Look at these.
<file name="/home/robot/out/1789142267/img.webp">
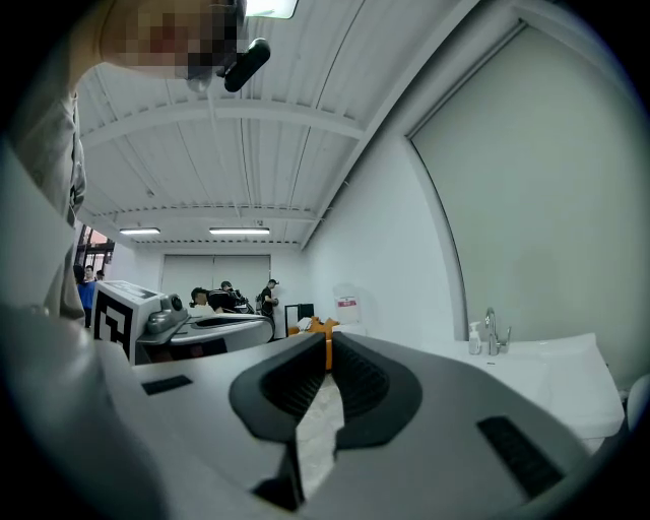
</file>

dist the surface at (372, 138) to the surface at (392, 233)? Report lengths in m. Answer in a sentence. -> The vector from the surface at (372, 138) to the surface at (392, 233) has a length of 1.11 m.
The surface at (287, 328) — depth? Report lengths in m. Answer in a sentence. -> By my estimate, the surface at (287, 328) is 3.31 m from the camera.
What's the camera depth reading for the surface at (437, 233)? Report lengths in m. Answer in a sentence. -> The z-distance from the camera to the surface at (437, 233) is 0.84 m.
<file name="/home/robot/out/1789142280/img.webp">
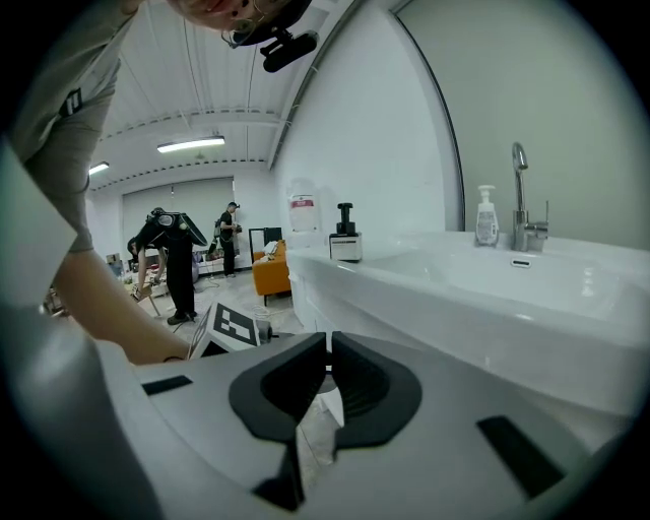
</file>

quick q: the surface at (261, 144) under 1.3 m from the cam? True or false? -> False.
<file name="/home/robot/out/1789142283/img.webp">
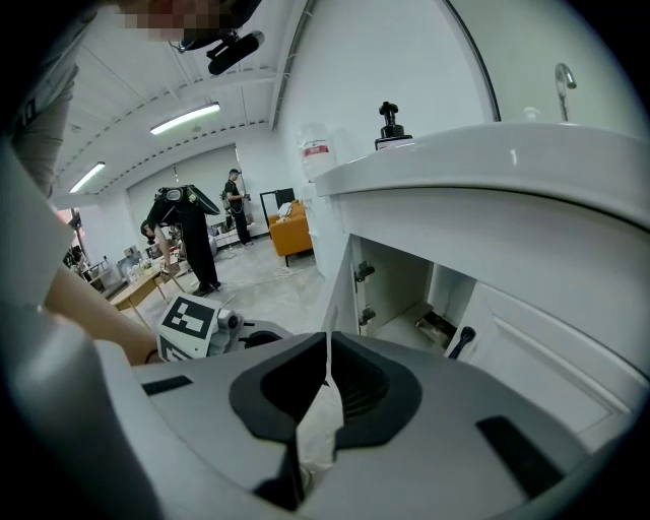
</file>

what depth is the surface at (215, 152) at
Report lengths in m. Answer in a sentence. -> By my estimate, the surface at (215, 152) is 2.67 m from the camera.
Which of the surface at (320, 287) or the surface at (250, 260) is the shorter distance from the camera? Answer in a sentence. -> Between the surface at (320, 287) and the surface at (250, 260), the lens is nearest to the surface at (320, 287).
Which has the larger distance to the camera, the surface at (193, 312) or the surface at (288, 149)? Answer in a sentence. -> Of the pair the surface at (193, 312) and the surface at (288, 149), the one farther out is the surface at (288, 149).
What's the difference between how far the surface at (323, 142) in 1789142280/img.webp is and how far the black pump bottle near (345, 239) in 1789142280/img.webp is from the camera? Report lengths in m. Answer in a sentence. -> The depth of the surface at (323, 142) in 1789142280/img.webp exceeds that of the black pump bottle near (345, 239) in 1789142280/img.webp by 0.81 m.
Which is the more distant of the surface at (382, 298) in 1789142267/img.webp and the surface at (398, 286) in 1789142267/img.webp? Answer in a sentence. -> Of the surface at (382, 298) in 1789142267/img.webp and the surface at (398, 286) in 1789142267/img.webp, the camera is farther from the surface at (382, 298) in 1789142267/img.webp.
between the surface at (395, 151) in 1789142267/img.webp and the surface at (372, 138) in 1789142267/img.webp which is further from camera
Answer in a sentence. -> Out of the surface at (395, 151) in 1789142267/img.webp and the surface at (372, 138) in 1789142267/img.webp, the one further from the camera is the surface at (372, 138) in 1789142267/img.webp.
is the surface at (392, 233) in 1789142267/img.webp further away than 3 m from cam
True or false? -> False.
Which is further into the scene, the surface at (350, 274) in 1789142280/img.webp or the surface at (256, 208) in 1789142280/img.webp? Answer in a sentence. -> Of the surface at (350, 274) in 1789142280/img.webp and the surface at (256, 208) in 1789142280/img.webp, the one sitting further away is the surface at (256, 208) in 1789142280/img.webp.
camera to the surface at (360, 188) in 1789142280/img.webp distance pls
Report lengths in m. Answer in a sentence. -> Relative to the camera, the surface at (360, 188) in 1789142280/img.webp sits at a depth of 0.85 m.
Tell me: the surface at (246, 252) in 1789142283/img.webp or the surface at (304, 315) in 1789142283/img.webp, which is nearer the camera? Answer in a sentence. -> Between the surface at (246, 252) in 1789142283/img.webp and the surface at (304, 315) in 1789142283/img.webp, the one closer to the camera is the surface at (304, 315) in 1789142283/img.webp.
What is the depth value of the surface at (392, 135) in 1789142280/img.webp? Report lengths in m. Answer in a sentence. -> The range from the camera to the surface at (392, 135) in 1789142280/img.webp is 0.57 m.
